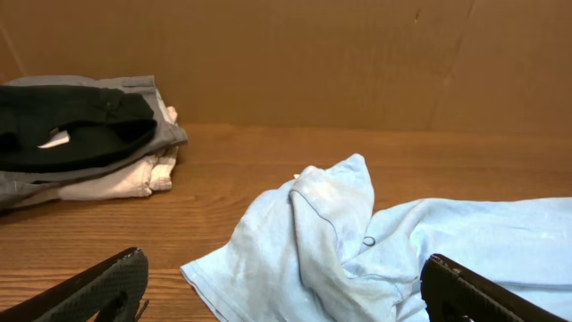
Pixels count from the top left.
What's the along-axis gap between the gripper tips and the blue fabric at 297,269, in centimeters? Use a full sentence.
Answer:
The forward distance from the fingertips along the gripper's pointing direction to the blue fabric at 297,269 is 13.3 cm.
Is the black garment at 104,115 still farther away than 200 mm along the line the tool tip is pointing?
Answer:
Yes
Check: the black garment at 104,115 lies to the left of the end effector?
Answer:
Yes
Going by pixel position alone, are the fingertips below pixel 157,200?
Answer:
Yes.
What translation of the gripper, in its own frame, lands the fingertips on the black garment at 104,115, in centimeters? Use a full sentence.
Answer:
Using the gripper's own axes, the move from the fingertips to the black garment at 104,115 is 23.8 cm to the left, 3.8 cm down and 29.0 cm forward.
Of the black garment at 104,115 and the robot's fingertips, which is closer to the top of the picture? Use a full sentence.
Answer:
The black garment at 104,115 is nearer the top of the picture than the robot's fingertips.
